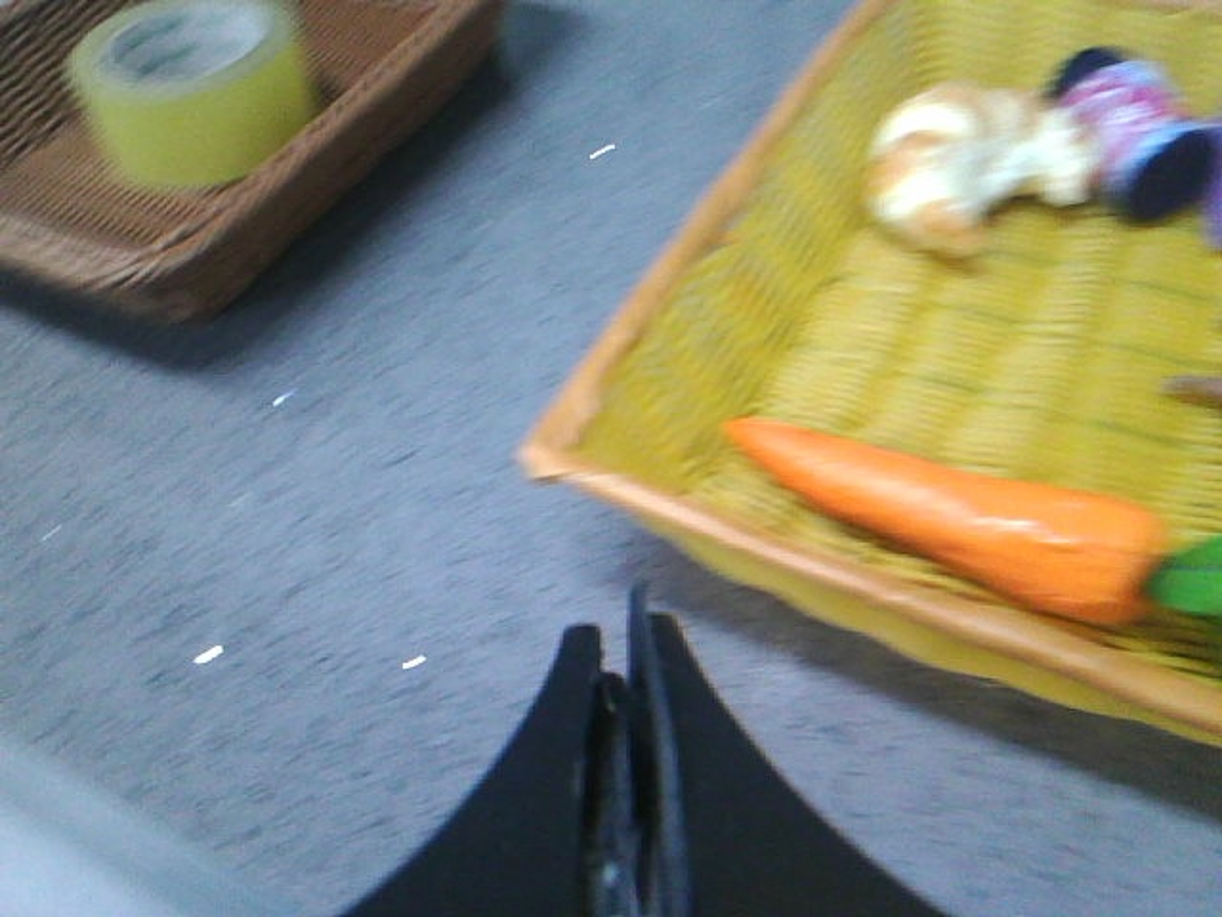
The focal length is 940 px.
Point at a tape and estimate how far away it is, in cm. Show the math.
Location: (193, 86)
Edge pixels: (88, 120), (303, 59)
Size in pixels = √((303 - 88)² + (120 - 59)²) = 223 px
Real size ≈ 10.9 cm
Distance from the camera = focal length · real size / size in pixels = 940 · 10.9 / 223 = 45.9 cm
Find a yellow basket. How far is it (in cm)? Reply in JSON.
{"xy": [1020, 363], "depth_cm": 39.0}
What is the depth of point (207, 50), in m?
0.514
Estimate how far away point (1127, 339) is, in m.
0.395
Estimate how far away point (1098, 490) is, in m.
0.346
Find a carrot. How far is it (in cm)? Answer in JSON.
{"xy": [1066, 553], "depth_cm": 28.4}
